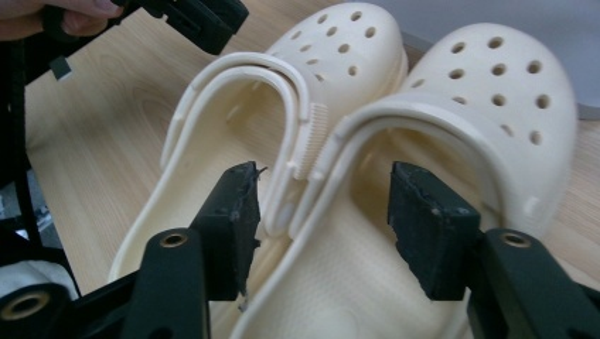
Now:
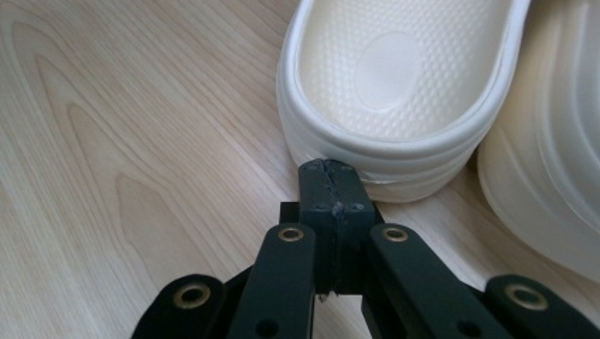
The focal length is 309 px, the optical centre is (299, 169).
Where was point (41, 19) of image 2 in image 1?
[160, 95]
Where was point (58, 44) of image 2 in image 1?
[172, 110]
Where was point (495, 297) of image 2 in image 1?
on the gripper
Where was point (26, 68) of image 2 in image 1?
[155, 127]
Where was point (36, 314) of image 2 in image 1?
hidden
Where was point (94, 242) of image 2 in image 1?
hidden
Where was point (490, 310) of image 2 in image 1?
on the gripper
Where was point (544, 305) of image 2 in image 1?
on the gripper
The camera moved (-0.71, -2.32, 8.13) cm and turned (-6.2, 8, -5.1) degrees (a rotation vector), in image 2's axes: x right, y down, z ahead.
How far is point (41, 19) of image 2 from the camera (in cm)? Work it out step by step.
In image 1: (160, 95)
Lens distortion: small
With the camera's turn undone = (160, 95) rotated by (6.2, -8, 5.1) degrees = (108, 35)
Shift in x = 108 − 41 = 67 px
Pixels from centre = 108 − 299 = -191 px
Depth = (focal length × move right − pixels from centre × move ahead) / shift = (309 × (-0.71) − (-191) × 8.13) / 67 = (-219.39 − (-1552.83)) / 67 = 1333.44 / 67 = 19.9 cm
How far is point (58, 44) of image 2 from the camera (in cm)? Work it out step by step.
In image 1: (172, 110)
Lens distortion: small
With the camera's turn undone = (172, 110) rotated by (6.2, -8, 5.1) degrees = (121, 54)
Shift in x = 121 − 58 = 63 px
Pixels from centre = 121 − 299 = -178 px
Depth = (focal length × move right − pixels from centre × move ahead) / shift = (309 × (-0.71) − (-178) × 8.13) / 63 = (-219.39 − (-1447.14)) / 63 = 1227.75 / 63 = 19.5 cm
